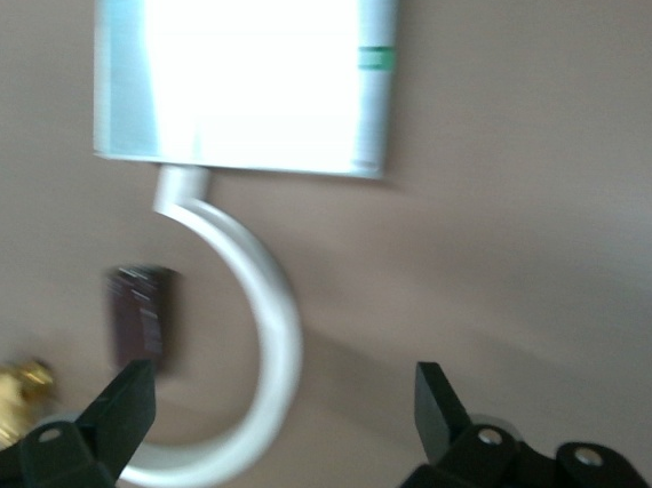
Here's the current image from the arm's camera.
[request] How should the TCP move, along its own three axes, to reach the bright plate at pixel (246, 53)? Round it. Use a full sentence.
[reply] In the tool frame, the offset from the fingertips to the bright plate at pixel (246, 53) is 2 cm to the left, 13 cm up and 4 cm forward.
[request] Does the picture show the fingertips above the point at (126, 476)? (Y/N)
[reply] Y.
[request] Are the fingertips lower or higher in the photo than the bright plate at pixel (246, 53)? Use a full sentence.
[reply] In the photo, the fingertips appear lower than the bright plate at pixel (246, 53).
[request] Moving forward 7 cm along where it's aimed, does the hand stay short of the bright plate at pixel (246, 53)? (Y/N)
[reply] N.
